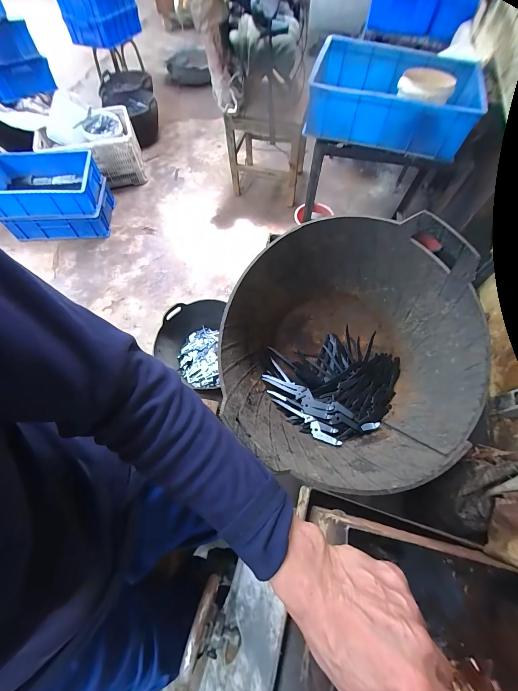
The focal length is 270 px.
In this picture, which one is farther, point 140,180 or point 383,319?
point 140,180

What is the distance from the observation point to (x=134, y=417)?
0.718ft

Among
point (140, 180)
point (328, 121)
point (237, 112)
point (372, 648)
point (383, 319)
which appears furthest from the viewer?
point (140, 180)

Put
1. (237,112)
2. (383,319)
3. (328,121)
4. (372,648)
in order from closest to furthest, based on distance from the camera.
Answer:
(372,648) → (383,319) → (328,121) → (237,112)

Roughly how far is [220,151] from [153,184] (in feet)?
1.83

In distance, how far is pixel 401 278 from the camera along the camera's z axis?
0.52 m

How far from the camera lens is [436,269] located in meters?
0.46

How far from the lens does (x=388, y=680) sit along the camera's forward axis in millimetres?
181

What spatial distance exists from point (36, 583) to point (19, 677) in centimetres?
15.0

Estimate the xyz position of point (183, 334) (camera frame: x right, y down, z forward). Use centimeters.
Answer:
(-36.4, -5.5, 131.4)

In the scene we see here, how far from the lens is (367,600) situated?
0.21m

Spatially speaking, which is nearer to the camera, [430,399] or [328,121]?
[430,399]

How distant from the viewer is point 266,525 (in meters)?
0.22

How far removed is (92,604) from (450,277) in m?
0.62

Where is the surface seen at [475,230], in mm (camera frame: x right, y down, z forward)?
(956, -511, 1211)

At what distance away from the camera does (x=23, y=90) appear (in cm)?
178.0

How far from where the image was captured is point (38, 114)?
1.82 m

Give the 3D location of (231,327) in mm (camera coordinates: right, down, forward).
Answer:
(-46, -31, 467)

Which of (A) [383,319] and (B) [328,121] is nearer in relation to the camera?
(A) [383,319]

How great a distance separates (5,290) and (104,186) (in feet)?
6.90

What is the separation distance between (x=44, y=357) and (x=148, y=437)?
0.331 ft

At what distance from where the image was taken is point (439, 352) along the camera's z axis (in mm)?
487

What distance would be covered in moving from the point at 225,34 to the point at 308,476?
5.368ft
